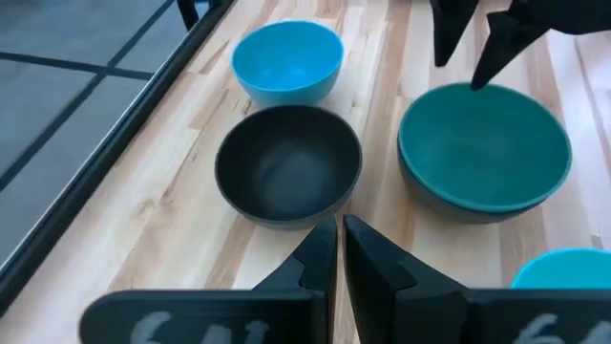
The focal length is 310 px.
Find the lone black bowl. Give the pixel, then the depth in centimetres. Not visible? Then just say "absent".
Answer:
(287, 167), 38.0 centimeters
